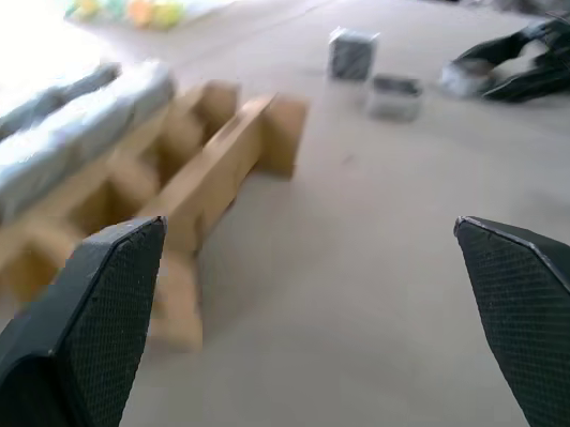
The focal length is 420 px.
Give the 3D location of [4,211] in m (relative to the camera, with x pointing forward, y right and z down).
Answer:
(0.164, -0.112, -0.001)

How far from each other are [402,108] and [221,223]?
0.193 meters

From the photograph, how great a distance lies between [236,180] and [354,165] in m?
0.085

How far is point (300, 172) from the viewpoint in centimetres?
27.0

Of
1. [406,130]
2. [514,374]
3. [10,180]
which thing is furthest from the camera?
[406,130]

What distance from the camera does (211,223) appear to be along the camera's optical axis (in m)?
0.219

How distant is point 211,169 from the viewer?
20.8 cm

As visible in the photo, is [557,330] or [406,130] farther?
[406,130]

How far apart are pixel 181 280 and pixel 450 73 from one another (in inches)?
13.47

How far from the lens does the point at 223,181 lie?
224mm

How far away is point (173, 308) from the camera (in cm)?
15.9

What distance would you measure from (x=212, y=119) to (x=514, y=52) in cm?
31.1

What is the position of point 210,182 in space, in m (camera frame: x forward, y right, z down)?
(0.210, -0.037, -0.016)

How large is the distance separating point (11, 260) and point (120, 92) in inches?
4.76

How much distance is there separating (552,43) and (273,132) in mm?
281

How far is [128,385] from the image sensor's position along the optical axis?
0.254 ft

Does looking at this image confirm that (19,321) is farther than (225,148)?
No

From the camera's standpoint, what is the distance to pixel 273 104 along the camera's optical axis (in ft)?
0.815

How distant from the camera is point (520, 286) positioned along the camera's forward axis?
0.079 metres

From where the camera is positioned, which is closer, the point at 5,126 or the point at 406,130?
the point at 5,126

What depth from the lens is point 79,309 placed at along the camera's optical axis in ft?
0.199

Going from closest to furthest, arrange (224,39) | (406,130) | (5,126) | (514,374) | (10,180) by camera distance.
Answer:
(514,374), (10,180), (5,126), (406,130), (224,39)

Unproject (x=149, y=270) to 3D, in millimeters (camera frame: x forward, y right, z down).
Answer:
(91, -29, 12)
